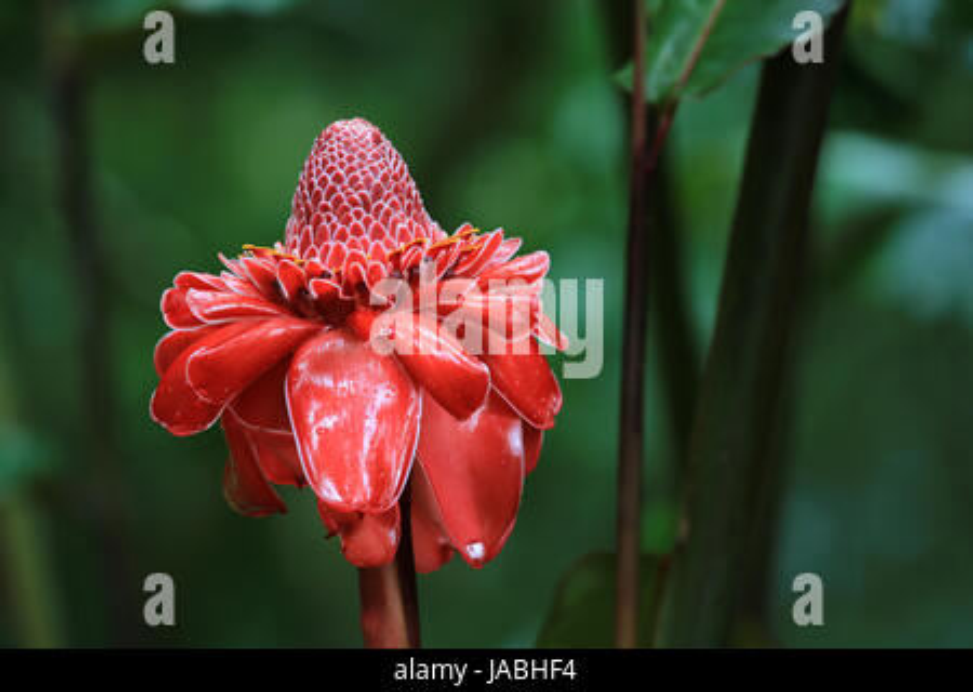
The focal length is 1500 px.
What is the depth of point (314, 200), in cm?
48.5
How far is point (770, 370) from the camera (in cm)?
53.7
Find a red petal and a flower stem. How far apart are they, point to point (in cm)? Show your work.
Red petal: pixel (353, 420), depth ≈ 43.7 cm
Flower stem: pixel (392, 595), depth ≈ 47.2 cm
Difference in the image plane ≈ 5.8 cm
Depth difference = 47.2 - 43.7 = 3.5 cm
Total distance = sqrt(difference in the image plane^2 + depth difference^2) = sqrt(5.8^2 + 3.5^2) = 6.8 cm
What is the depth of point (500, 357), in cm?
45.4
